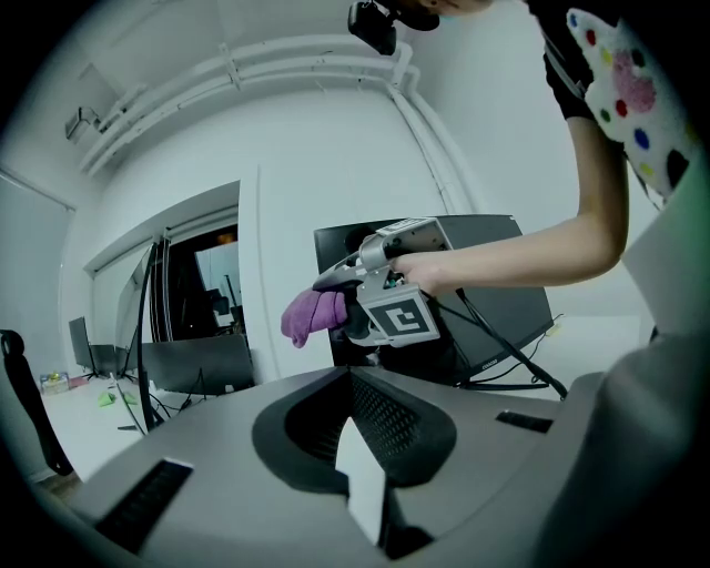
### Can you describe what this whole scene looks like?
A wide fisheye view shows a white-walled room with desks, several dark screens and pipes running along the top of the wall. A person reaches in from the right with a hand-held gripper that has a square black-and-white marker on it. The gripper is holding something soft and purple.

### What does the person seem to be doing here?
Picking up or moving a soft purple item with a hand-held gripper

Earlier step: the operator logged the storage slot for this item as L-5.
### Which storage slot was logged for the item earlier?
The storage slot logged earlier was L-5.

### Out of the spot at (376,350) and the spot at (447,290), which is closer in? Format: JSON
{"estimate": "spot at (447,290)"}

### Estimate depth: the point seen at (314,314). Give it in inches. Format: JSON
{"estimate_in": 8.5}

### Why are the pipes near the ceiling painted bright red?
They aren't red; the pipes near the ceiling are white.

